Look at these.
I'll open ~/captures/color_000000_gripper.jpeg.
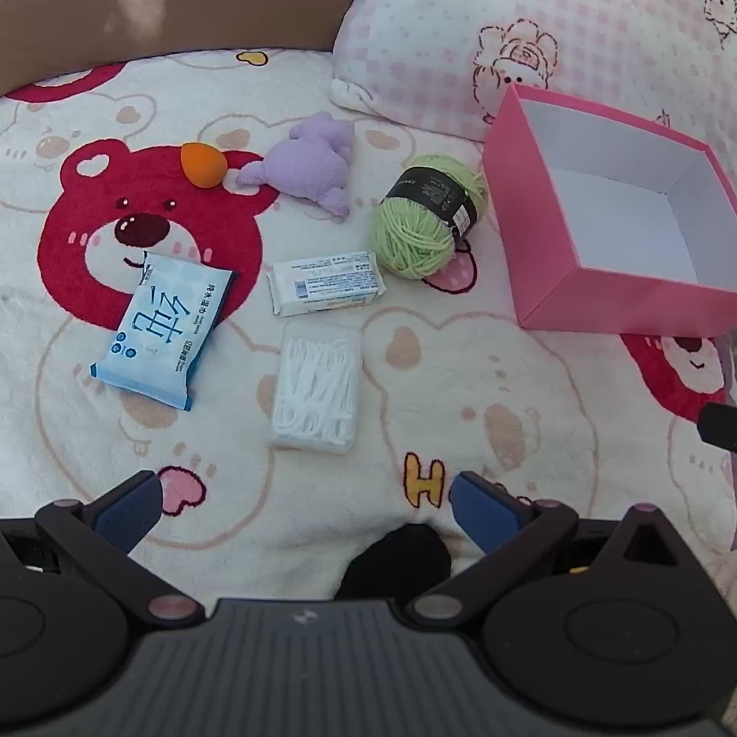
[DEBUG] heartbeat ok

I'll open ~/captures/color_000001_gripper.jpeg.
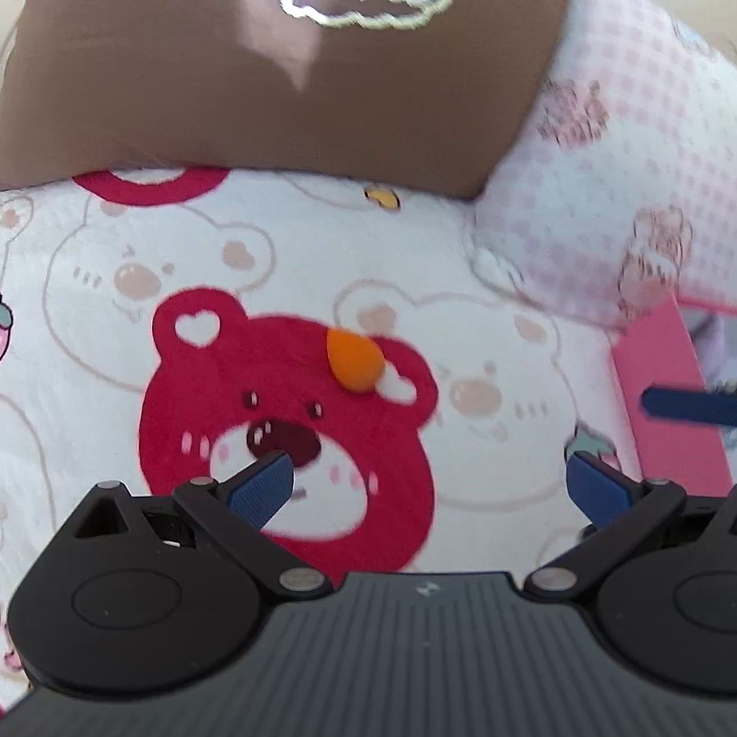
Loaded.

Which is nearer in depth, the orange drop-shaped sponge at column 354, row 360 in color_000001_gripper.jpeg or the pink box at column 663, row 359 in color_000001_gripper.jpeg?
orange drop-shaped sponge
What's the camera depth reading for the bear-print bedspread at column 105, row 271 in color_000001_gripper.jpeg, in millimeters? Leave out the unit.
296
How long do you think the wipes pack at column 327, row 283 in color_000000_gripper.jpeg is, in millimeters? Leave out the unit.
88
